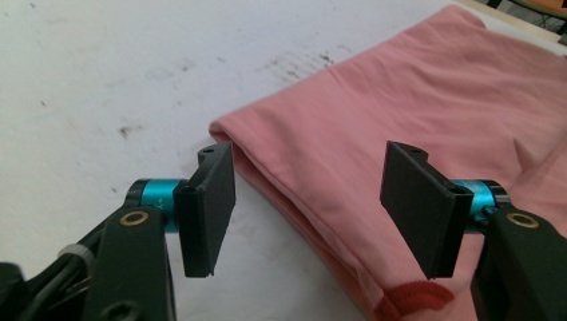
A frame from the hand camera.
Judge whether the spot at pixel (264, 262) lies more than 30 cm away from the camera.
No.
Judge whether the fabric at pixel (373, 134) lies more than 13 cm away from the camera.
Yes.
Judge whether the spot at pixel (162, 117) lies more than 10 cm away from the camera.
Yes.
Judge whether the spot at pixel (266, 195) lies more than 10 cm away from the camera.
Yes.
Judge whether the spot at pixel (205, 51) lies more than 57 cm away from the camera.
No.
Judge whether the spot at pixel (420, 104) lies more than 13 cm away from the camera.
Yes.
